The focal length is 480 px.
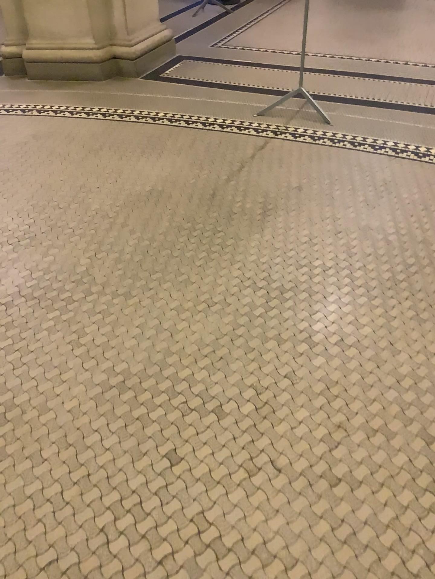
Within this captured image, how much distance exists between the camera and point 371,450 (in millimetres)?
1383

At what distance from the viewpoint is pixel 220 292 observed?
1.93m

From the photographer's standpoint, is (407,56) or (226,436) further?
(407,56)

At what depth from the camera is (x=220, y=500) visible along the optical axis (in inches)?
50.4

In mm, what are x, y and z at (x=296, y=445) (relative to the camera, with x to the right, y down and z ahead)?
(233, 473, 1398)

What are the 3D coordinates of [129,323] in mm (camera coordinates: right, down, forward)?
(-328, 151, 1802)

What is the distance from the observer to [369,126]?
10.4ft

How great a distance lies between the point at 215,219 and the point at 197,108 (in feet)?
4.96

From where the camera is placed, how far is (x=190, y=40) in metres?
4.95

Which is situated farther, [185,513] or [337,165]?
[337,165]

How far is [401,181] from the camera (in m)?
2.60

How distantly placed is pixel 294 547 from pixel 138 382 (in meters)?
0.69

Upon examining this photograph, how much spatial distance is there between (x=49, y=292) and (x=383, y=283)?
4.44 ft

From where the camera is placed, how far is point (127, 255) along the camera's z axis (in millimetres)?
2131

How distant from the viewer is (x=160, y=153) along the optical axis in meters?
2.93

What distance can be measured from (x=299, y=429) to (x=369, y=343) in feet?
1.48

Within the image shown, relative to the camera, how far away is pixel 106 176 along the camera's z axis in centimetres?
271

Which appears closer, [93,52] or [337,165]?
[337,165]

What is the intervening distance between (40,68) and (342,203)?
3.04 meters

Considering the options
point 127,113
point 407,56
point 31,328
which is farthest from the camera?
point 407,56

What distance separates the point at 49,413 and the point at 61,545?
1.35ft

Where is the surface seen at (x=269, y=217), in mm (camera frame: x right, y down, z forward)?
(259, -324, 2346)

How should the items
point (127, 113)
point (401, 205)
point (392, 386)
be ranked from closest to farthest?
point (392, 386), point (401, 205), point (127, 113)
